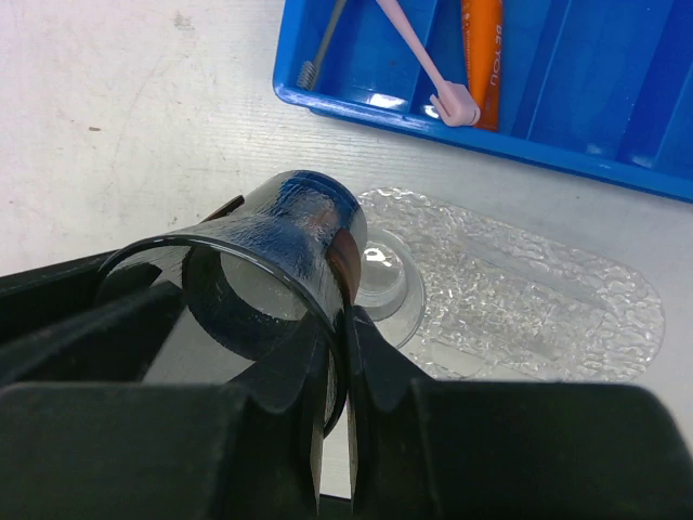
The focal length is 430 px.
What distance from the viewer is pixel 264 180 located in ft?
1.25

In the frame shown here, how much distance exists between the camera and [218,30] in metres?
0.36

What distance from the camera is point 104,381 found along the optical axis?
0.12 metres

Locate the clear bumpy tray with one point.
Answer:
(541, 304)

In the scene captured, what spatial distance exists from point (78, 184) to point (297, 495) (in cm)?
43.9

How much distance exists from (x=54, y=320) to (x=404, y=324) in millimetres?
296

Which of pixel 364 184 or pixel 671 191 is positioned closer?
pixel 671 191

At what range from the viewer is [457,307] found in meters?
0.37

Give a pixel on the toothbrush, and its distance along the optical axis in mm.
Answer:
[422, 60], 276 mm

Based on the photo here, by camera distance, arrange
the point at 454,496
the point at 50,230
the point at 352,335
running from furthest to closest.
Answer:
the point at 50,230 > the point at 352,335 > the point at 454,496

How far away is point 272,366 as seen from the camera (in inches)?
3.46

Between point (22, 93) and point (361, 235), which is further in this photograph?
point (22, 93)

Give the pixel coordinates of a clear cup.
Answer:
(272, 261)

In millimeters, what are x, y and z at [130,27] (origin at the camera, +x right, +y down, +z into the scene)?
(-190, -205, 374)

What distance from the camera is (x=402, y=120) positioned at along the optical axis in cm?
27.1

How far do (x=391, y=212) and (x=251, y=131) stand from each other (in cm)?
14.2

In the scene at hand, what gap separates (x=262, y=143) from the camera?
1.229ft

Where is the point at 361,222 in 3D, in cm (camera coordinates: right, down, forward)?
(0.8, -1.8, 21.0)

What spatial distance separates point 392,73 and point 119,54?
0.25 metres

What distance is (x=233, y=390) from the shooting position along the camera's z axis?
0.118 ft
